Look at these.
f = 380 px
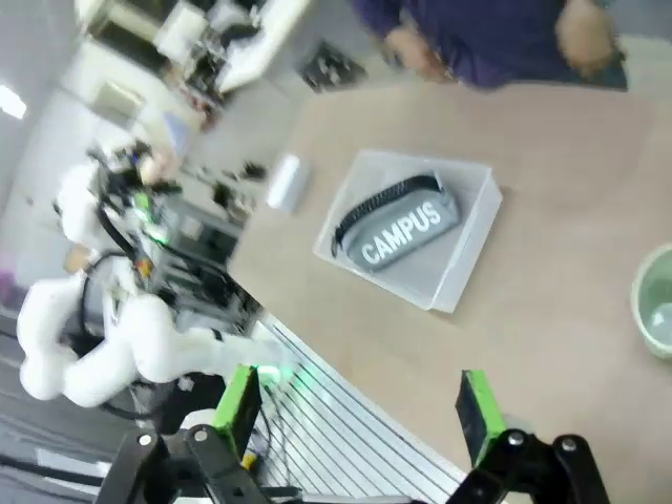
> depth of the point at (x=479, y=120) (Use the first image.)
around 0.589 m
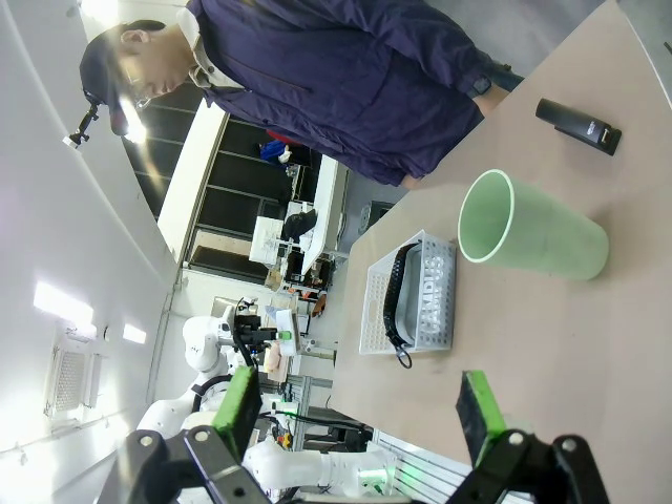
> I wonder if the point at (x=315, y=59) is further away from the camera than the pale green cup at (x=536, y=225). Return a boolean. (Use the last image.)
true
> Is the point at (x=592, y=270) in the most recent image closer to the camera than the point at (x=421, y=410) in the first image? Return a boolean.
true
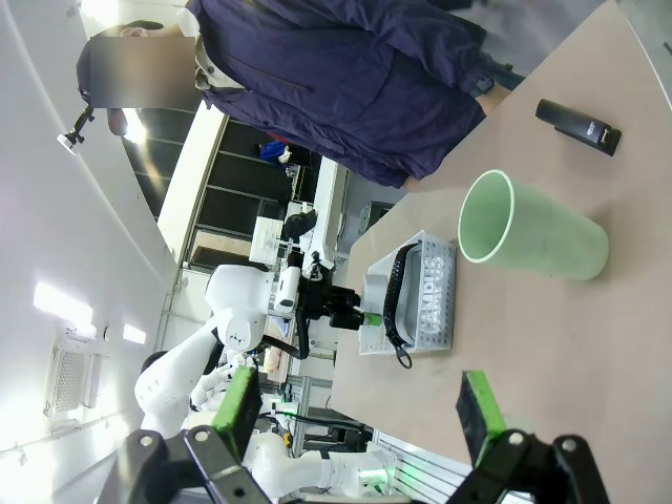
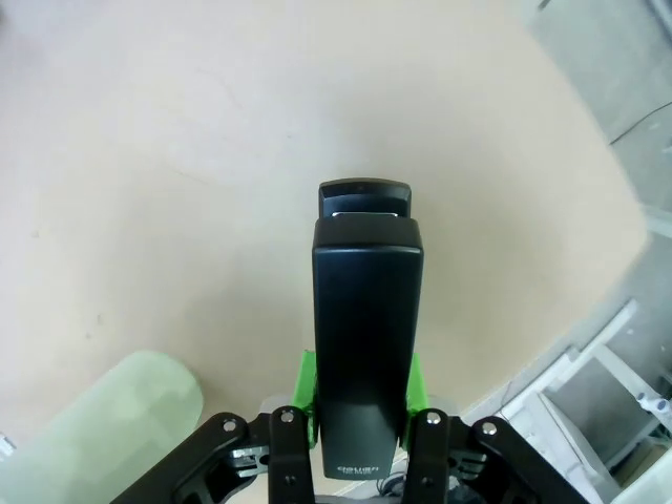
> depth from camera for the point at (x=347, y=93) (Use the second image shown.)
around 0.729 m
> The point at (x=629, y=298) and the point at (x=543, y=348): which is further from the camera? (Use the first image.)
the point at (x=543, y=348)
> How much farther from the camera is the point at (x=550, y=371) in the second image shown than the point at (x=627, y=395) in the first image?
0.113 m
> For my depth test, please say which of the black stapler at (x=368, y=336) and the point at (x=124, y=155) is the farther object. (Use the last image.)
the point at (x=124, y=155)
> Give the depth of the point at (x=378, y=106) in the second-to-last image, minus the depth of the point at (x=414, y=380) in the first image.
0.146 m
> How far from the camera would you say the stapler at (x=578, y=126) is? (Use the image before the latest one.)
around 0.342 m
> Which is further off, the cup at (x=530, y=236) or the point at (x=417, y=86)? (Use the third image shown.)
the point at (x=417, y=86)
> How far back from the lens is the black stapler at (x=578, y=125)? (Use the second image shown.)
around 0.342 m
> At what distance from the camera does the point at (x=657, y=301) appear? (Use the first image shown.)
around 0.302 m
